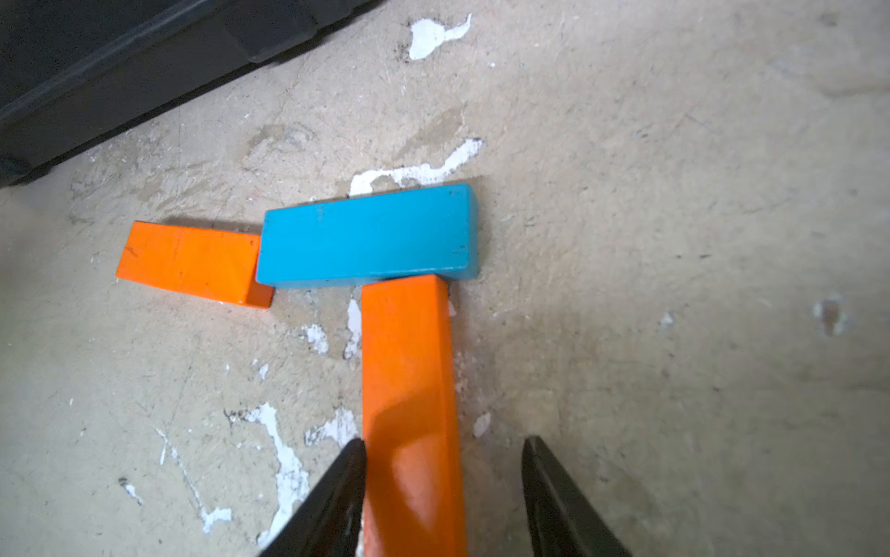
How far in front of the tool tip does the orange bar near 409,361 sit along the gripper's pointing direction, ignoring sideways offset (centimetres)?
Answer:
1.6cm
How far in front of the tool tip does the blue bar near 369,238 sit along the gripper's pointing direction, ignoring sideways offset (centimetres)?
Answer:
4.6cm
sideways offset the orange bar near 409,361 vs gripper
[centimetres]
Answer:
left: 1.1cm
Give the two-axis move, ignoring depth, that centers the gripper on the blue bar near 369,238. [centimetres]
Answer:
left: 2.8cm / up: 4.9cm
by how far is the orange bar near 409,361 above or below the gripper axis in the wrist cam image
[centimetres]
Answer:
up: 2.1cm
